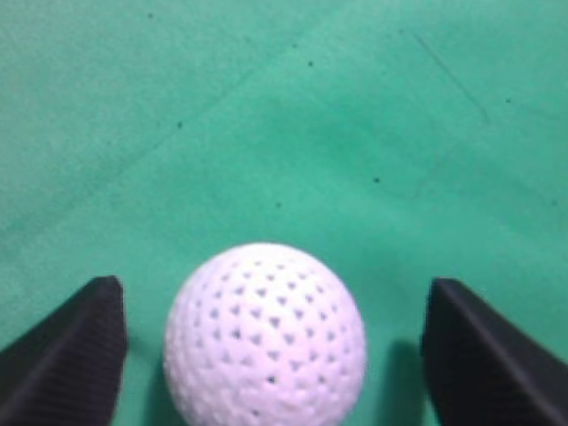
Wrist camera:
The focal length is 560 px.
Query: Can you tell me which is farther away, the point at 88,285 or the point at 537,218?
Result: Measured from the camera, the farther of the point at 88,285 and the point at 537,218 is the point at 537,218.
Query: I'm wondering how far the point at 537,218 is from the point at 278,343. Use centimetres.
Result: Going straight from the point at 278,343 to the point at 537,218 covers 8.6 centimetres.
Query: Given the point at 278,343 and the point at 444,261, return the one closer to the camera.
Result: In this photo, of the point at 278,343 and the point at 444,261, the one closer to the camera is the point at 278,343.
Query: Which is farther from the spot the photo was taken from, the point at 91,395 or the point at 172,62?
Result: Depth comparison of the point at 91,395 and the point at 172,62: the farther is the point at 172,62.
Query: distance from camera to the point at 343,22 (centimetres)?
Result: From the lens, the point at 343,22 is about 14.2 centimetres away.
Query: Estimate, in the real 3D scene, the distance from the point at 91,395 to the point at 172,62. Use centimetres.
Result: The vector from the point at 91,395 to the point at 172,62 has a length of 7.7 centimetres.
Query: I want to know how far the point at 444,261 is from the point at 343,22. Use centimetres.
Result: The distance of the point at 444,261 from the point at 343,22 is about 6.6 centimetres.
